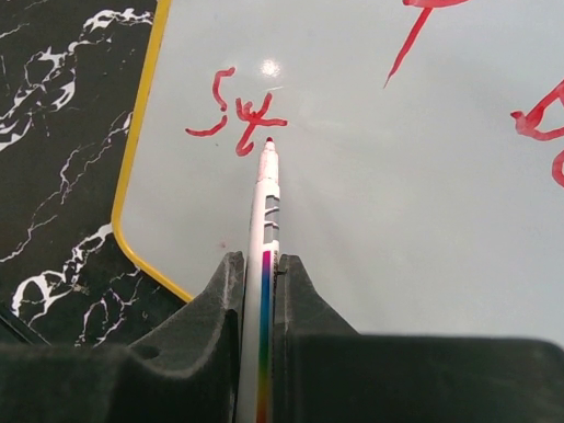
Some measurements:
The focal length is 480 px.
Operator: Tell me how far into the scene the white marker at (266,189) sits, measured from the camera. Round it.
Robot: Somewhere near 7 in.
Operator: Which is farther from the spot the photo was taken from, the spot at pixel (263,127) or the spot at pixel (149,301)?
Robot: That would be the spot at pixel (149,301).
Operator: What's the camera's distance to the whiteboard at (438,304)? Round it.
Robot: About 8 in.
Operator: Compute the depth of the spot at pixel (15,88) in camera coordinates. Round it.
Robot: The depth is 14 in.
